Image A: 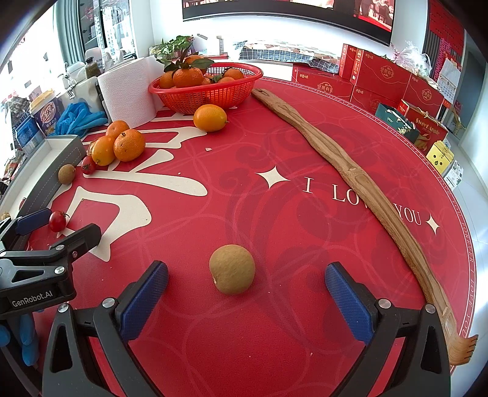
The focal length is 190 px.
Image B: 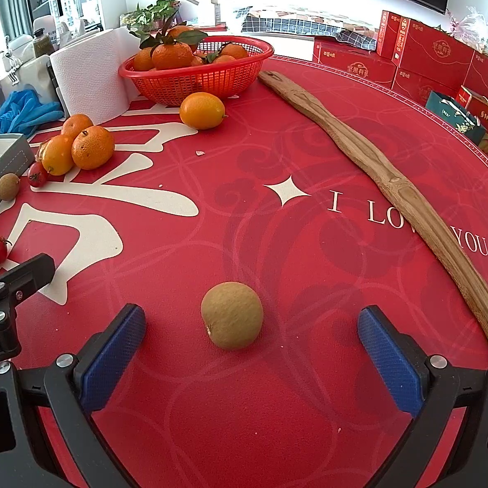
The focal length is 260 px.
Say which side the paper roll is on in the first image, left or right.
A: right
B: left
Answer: B
